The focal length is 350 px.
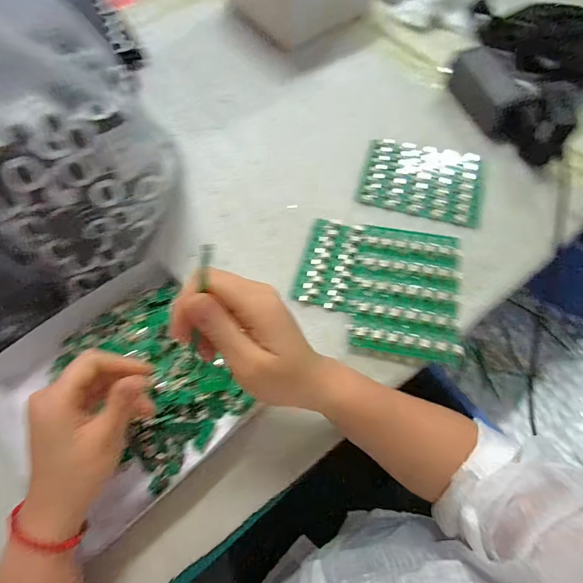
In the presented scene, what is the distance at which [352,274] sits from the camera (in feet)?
1.36

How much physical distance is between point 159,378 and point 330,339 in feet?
0.59

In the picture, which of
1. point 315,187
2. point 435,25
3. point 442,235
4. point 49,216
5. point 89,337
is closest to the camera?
point 49,216

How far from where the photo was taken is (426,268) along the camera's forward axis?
40.5cm

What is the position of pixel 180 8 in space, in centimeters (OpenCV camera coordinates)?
(-20.3, -51.8, 65.4)

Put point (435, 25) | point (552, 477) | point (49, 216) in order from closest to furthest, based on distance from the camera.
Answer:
point (552, 477) < point (49, 216) < point (435, 25)

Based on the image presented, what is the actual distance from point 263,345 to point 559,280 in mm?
802

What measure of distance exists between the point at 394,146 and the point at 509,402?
0.56 meters

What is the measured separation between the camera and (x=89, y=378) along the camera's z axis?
24.9cm

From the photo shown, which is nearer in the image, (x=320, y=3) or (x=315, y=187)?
(x=315, y=187)

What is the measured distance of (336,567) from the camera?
1.158 feet

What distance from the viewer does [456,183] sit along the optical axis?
1.565ft

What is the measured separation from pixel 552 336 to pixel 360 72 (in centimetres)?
69.1

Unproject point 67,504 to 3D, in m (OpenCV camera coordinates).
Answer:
(-0.157, 0.150, 0.245)

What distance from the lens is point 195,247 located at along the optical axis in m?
0.45

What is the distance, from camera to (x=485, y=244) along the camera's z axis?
425mm

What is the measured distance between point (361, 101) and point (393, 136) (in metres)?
0.08

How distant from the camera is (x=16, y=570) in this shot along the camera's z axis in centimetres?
23.7

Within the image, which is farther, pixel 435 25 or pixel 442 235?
pixel 435 25

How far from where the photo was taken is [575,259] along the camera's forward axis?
28.28 inches

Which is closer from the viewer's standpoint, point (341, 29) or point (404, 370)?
point (404, 370)

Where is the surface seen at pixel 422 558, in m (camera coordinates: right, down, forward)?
(0.120, 0.244, 0.314)

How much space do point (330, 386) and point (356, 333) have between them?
12.8 cm
